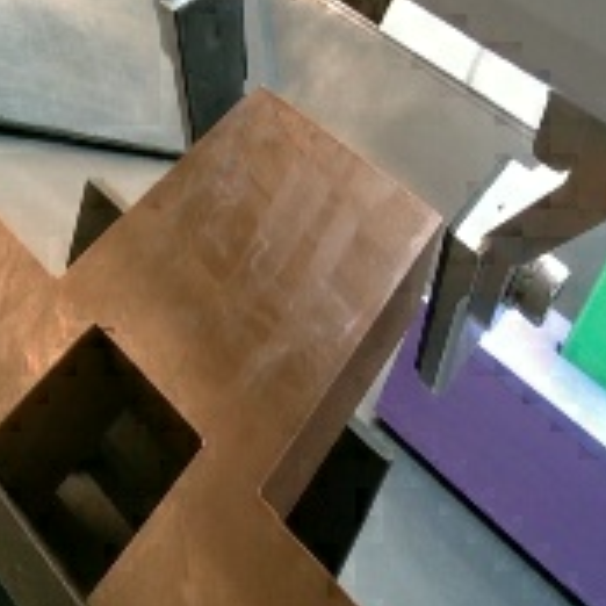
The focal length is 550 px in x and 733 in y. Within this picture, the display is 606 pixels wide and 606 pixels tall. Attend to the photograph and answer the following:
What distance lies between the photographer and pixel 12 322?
0.119 metres

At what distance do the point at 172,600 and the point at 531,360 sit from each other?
0.226m

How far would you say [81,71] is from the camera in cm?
36.4

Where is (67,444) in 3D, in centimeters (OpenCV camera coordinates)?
(-5.7, 2.6, 12.9)

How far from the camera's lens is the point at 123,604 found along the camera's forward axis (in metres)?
0.094

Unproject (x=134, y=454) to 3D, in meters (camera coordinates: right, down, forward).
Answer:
(-0.048, 0.032, 0.151)

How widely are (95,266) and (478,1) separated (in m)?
0.093

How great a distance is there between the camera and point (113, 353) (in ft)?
0.403

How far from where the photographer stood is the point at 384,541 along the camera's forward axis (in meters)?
0.205

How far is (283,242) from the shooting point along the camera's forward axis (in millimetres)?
132

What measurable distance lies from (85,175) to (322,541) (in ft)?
0.815

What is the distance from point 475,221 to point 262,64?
527mm

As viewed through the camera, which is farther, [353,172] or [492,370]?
[492,370]

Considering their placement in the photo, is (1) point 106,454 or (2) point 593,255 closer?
(1) point 106,454

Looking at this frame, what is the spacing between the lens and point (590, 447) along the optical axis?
0.228 m

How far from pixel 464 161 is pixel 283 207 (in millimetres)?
449

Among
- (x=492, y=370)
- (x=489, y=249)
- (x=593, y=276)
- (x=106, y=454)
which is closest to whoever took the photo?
(x=489, y=249)

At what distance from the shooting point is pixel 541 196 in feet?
0.326

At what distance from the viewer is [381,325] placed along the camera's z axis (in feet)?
0.423

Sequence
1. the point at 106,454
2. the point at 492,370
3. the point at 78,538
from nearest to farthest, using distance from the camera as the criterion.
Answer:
the point at 78,538 < the point at 106,454 < the point at 492,370

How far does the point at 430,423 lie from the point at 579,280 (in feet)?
1.047

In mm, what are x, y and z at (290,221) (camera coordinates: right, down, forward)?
(-3, -15, 136)

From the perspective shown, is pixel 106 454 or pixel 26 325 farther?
pixel 106 454
